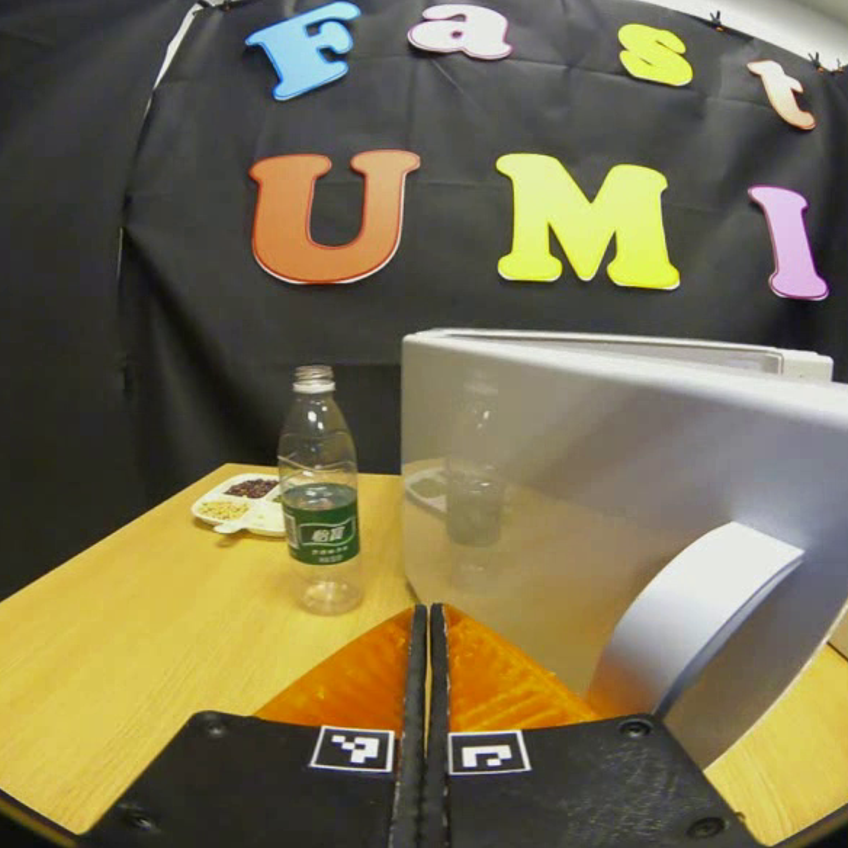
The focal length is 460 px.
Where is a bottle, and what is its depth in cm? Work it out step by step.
Location: (320, 495)
Opposite edges: (277, 492), (357, 488)
Span in the image = √((357 − 277)² + (492 − 488)²) = 80 px
True span ≈ 5.9 cm
Distance from the camera = focal length × true span / span in the image = 460 × 5.9 / 80 = 33.9 cm
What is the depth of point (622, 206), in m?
0.72
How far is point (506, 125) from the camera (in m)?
0.71
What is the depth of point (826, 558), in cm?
8.2
